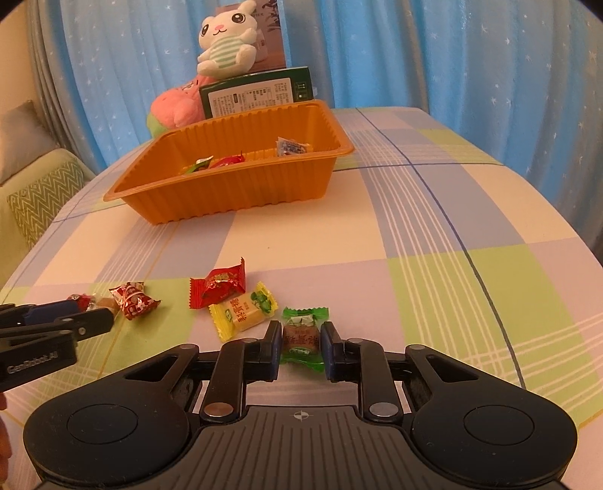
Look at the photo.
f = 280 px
Which is closest to the camera between pixel (402, 332) and pixel (358, 231)?
Options: pixel (358, 231) | pixel (402, 332)
pixel (402, 332)
depth check: pixel (439, 221) vs pixel (539, 285), which is farther
Options: pixel (439, 221) | pixel (539, 285)
pixel (439, 221)
Can you tell how far pixel (412, 378) is from the camera?
Options: 0.077 m | 0.207 m | 0.127 m
0.077 m
pixel (237, 262) further than 0.5 m from cam
Options: No | Yes
No
From this vantage point, how far off is pixel (500, 206)?
Options: 0.110 m | 0.167 m | 0.254 m
0.254 m
